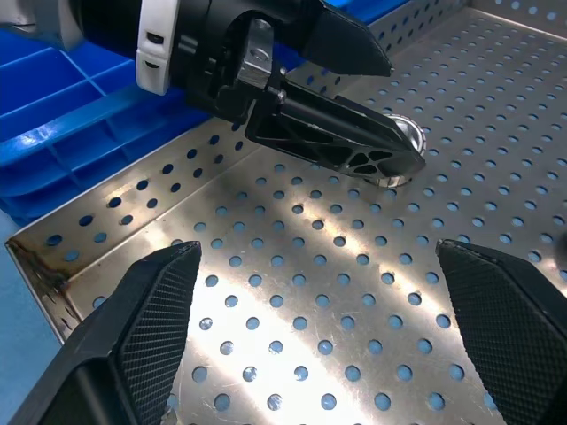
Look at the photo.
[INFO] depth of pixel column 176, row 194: 20.1 centimeters.
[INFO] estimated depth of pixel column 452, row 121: 24.4 centimeters.
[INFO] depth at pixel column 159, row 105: 18.1 centimeters.
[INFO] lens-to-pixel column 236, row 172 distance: 21.8 centimeters.
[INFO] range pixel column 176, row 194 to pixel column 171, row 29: 10.1 centimeters.
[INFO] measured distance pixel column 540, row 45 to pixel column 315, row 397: 34.6 centimeters.
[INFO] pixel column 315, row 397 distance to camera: 14.5 centimeters.
